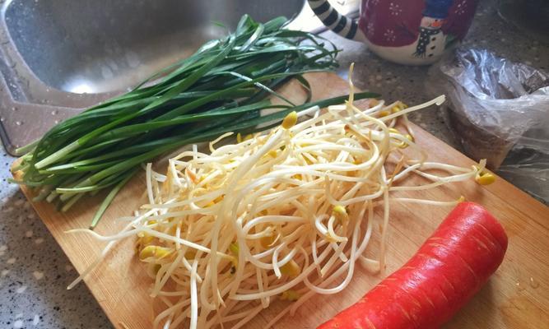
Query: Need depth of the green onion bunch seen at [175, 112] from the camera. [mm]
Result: 528 millimeters.
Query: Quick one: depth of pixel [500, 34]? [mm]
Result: 667 millimeters.
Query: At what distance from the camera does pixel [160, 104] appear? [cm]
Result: 53.0 centimeters.
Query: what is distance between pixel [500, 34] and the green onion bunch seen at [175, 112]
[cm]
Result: 34.5 centimeters.
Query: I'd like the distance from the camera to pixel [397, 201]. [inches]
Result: 19.6 inches.
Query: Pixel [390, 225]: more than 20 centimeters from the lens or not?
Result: Yep.
